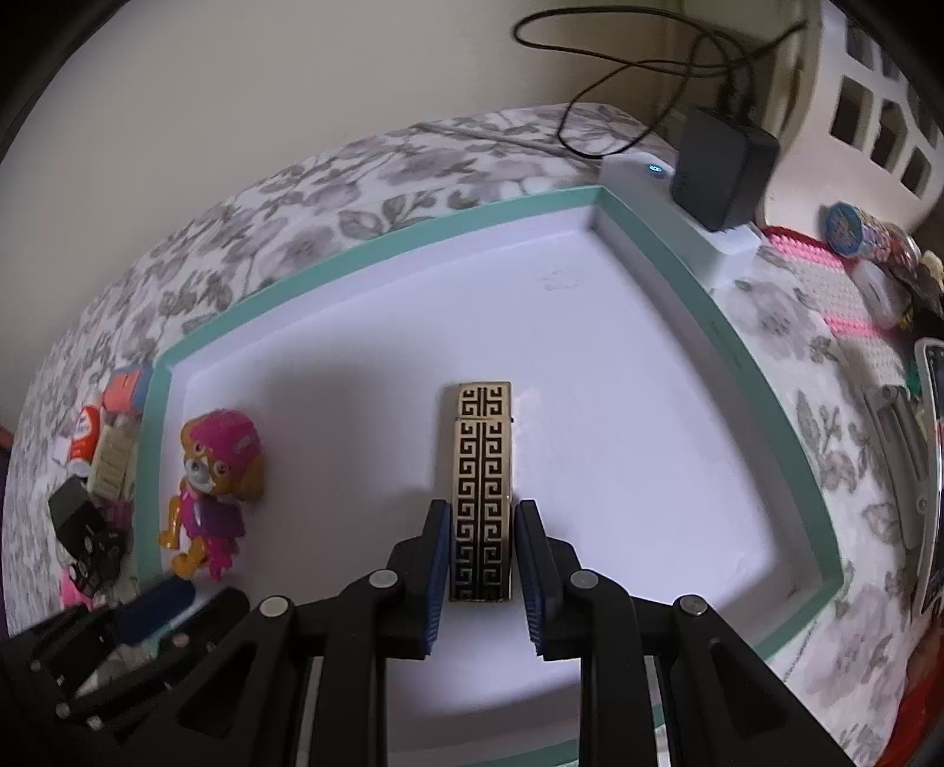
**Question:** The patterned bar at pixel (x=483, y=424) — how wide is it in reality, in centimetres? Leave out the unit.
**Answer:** 2.0

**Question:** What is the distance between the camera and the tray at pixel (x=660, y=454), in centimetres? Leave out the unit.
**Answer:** 13.4

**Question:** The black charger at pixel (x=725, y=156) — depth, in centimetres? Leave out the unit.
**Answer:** 11.0

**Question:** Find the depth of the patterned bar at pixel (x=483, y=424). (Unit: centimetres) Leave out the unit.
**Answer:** 13.2

